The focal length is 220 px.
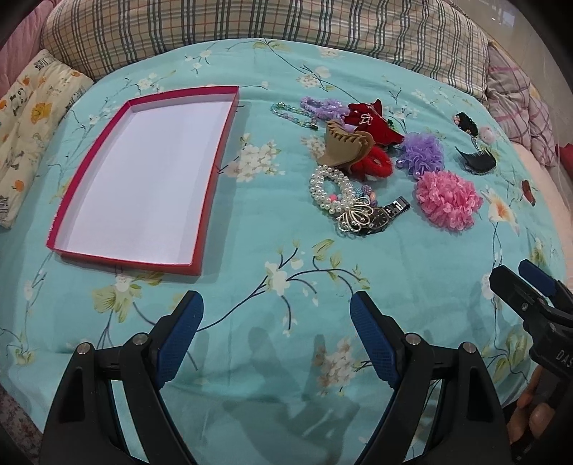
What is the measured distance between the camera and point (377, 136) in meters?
0.26

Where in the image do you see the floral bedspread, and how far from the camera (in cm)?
(272, 279), 18.0 cm

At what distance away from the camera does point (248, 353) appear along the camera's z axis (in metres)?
0.15

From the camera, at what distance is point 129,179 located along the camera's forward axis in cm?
22.9

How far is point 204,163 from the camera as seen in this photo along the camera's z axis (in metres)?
0.24

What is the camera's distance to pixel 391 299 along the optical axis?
172 millimetres

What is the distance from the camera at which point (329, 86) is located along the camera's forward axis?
334 mm

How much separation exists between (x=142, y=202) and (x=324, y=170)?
21.0cm

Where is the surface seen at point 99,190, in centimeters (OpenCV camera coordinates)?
(-23.4, -5.9, 22.0)

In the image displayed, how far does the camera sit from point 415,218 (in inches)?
8.49

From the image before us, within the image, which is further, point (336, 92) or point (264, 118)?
point (336, 92)

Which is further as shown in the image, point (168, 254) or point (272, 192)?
point (272, 192)

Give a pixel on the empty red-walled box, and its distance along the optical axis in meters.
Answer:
[211,186], 0.209 meters

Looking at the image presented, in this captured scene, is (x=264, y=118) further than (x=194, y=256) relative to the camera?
Yes

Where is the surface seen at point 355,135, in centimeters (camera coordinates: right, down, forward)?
(8.4, -10.5, 20.7)

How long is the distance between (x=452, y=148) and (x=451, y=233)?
0.20 metres

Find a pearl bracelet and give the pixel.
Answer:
[331, 190]

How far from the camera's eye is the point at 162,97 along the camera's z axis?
0.932ft

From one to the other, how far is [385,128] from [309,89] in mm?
158

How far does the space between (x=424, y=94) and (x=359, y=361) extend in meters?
0.53
